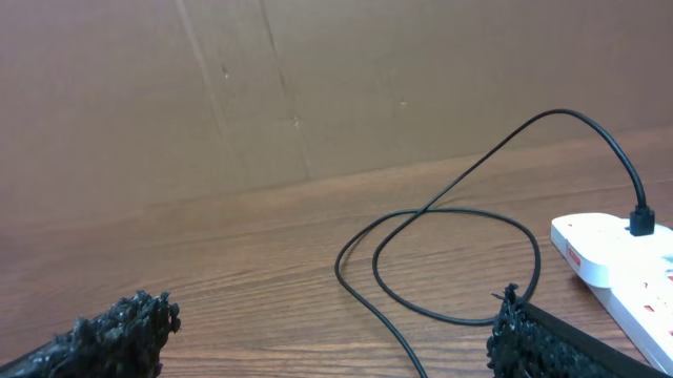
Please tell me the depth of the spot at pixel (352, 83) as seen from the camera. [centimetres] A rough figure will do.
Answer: 58 centimetres.
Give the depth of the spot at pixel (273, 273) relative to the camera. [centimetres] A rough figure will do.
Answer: 43 centimetres.
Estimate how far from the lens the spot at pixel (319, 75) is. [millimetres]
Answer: 581 millimetres.
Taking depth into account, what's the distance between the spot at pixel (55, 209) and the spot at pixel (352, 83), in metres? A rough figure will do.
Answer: 0.74 metres.
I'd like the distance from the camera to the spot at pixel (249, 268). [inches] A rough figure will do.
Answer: 18 inches.
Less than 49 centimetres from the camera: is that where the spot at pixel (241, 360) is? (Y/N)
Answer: Y.
